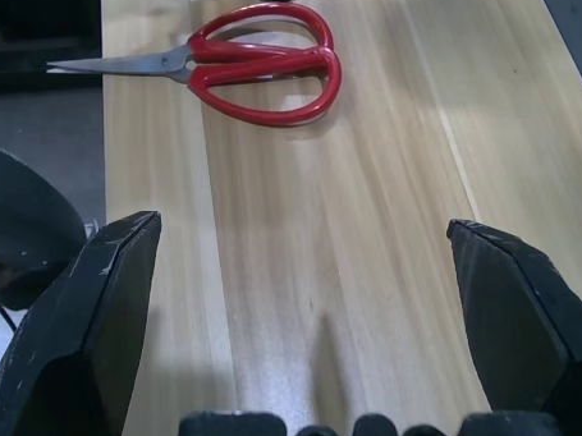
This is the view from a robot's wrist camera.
1. Which of the spot at pixel (188, 353) and the spot at pixel (435, 140) is at the front, depth-wise? Answer in a sentence.
It looks like the spot at pixel (188, 353) is nearer.
2. Compute the depth of the spot at pixel (393, 15) in camera coordinates. [inches] Tell me briefly.
Maybe 12.8 inches.
3. distance camera the spot at pixel (449, 51)
[inches] Tell me briefly.
Around 12.5 inches.
4. Could you check if the spot at pixel (484, 45) is closer to the camera than 30 inches?
yes
5. Need depth of the spot at pixel (143, 389) from the camera. [inches] Tell me briefly.
Roughly 8.6 inches.
6. Is the spot at pixel (163, 17) more than 5 inches from where the picture was taken?
yes
7. The spot at pixel (163, 17) from the spot at pixel (484, 45), distance (inches)? Tell me briefly.
Best guess: 8.0 inches.
8. How far is the spot at pixel (188, 353) to the spot at pixel (449, 51) (inches)? Tell me briefly.
Best guess: 9.4 inches.
